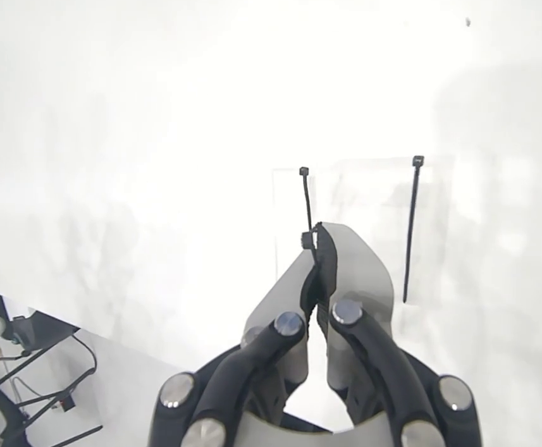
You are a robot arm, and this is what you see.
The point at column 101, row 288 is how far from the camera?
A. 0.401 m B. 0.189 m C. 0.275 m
A
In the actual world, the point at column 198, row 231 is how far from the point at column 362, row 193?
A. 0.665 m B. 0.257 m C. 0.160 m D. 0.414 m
C
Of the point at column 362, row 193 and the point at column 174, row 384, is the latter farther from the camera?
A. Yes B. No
B
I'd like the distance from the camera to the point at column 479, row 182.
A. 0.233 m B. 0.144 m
B
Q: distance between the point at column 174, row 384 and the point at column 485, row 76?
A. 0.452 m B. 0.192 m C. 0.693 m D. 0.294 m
B
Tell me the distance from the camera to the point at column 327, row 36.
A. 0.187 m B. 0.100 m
A
